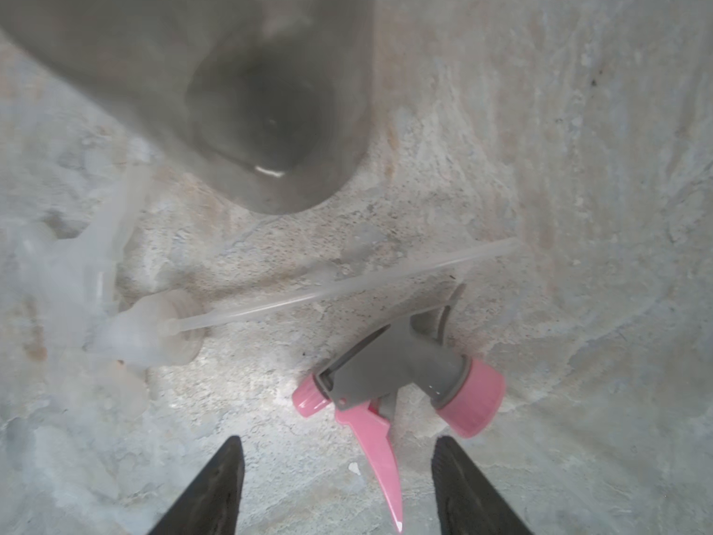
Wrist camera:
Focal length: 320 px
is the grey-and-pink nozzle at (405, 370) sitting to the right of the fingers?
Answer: yes
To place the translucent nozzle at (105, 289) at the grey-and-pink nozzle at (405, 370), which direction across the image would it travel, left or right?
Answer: right
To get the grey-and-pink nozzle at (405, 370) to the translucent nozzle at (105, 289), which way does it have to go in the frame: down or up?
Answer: up
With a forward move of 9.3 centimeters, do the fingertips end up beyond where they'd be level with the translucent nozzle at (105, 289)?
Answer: yes
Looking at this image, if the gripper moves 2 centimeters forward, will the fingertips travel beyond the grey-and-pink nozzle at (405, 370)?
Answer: no
